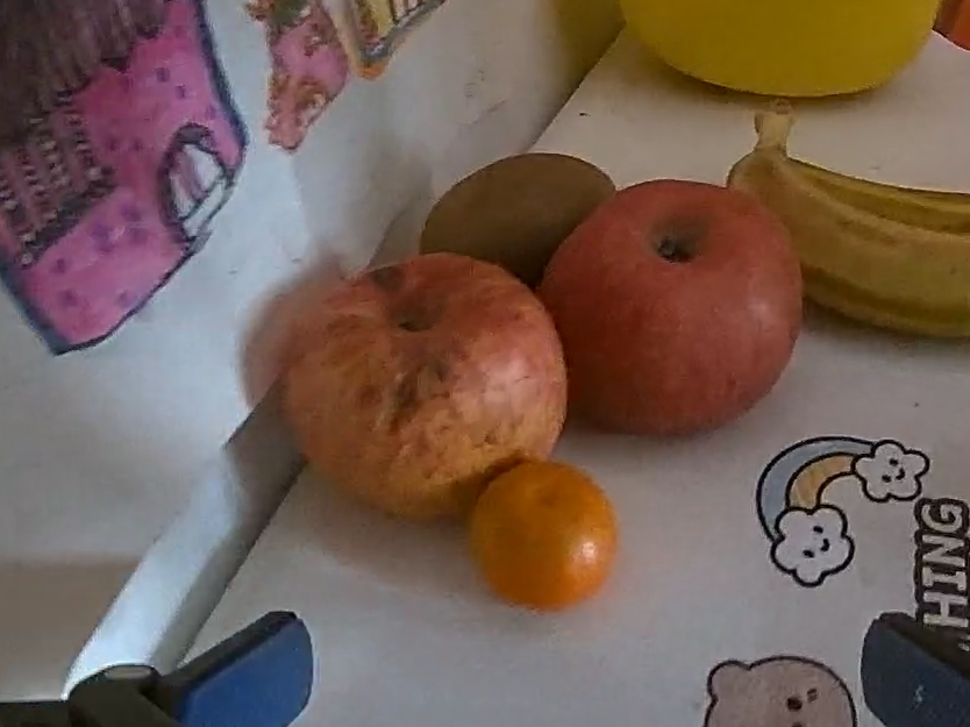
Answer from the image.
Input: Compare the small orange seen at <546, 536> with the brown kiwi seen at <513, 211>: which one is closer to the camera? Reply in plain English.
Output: That would be the small orange.
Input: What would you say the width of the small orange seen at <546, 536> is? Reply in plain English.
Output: Best guess: 0.032 meters.
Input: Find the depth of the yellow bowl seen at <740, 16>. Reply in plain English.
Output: The depth is 0.359 meters.
